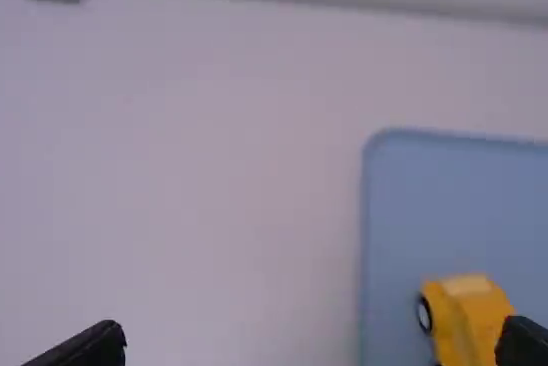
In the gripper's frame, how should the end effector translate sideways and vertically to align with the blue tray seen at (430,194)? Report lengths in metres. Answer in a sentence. Aligning the claw with the blue tray seen at (430,194) in the gripper's frame takes 0.104 m right and 0.077 m down.
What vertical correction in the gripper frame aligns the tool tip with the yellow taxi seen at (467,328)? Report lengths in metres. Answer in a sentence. In the tool frame, the vertical correction needed to align with the yellow taxi seen at (467,328) is 0.113 m down.
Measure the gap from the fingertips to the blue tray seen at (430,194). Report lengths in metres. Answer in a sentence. The distance from the fingertips to the blue tray seen at (430,194) is 0.278 m.
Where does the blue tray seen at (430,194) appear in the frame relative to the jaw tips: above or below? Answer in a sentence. The blue tray seen at (430,194) appears above the jaw tips in the frame.
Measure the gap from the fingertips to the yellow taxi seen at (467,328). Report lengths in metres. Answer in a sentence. The distance from the fingertips to the yellow taxi seen at (467,328) is 0.192 m.
